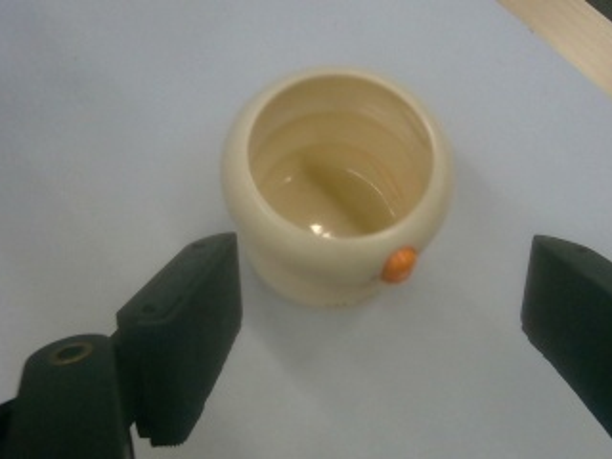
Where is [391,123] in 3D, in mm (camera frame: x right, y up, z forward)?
(42, 51, 198)

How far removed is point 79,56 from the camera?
0.311 m

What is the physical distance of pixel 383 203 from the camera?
0.799 ft

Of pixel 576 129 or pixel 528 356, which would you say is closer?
pixel 528 356

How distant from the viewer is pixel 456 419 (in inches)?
9.27

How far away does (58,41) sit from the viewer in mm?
315

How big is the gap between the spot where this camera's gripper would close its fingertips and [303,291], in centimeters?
11.1

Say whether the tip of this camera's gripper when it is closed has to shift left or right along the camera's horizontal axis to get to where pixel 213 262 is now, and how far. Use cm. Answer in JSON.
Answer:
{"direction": "left", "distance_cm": 3.7}

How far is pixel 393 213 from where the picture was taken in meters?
0.244

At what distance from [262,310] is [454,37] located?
26.4cm

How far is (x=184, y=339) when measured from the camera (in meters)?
0.072

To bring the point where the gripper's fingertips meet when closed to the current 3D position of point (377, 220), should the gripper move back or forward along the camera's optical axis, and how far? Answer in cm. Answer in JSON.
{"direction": "forward", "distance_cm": 14.7}

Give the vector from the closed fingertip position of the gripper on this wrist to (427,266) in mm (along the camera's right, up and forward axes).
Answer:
(60, -18, 154)

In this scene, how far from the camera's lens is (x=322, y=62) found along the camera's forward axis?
1.037 feet

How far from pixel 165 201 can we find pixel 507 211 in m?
0.231

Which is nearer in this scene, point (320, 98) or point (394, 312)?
point (320, 98)

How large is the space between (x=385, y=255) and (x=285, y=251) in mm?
40

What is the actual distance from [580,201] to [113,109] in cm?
33.6

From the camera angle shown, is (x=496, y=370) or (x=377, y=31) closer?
(x=496, y=370)

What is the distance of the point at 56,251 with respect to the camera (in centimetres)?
26.4

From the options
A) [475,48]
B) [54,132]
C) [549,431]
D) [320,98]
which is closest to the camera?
[320,98]

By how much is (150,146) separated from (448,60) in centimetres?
23.3

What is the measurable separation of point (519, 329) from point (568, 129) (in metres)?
0.165

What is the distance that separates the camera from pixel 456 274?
26.4cm

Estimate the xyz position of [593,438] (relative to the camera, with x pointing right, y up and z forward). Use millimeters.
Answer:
(172, -126, 232)

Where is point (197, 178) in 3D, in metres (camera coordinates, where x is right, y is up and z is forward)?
(-0.070, 0.033, 0.282)

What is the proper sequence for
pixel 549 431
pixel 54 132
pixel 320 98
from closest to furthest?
pixel 320 98
pixel 549 431
pixel 54 132
